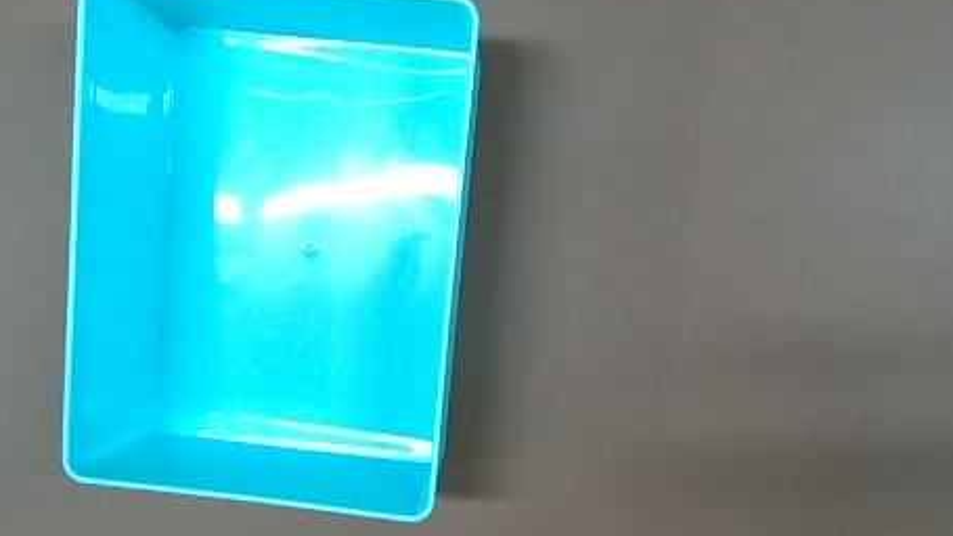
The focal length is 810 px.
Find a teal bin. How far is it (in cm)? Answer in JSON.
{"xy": [260, 258], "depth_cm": 59.8}
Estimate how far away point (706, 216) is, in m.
0.583
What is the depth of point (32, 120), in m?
0.590
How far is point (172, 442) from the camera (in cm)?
59.5
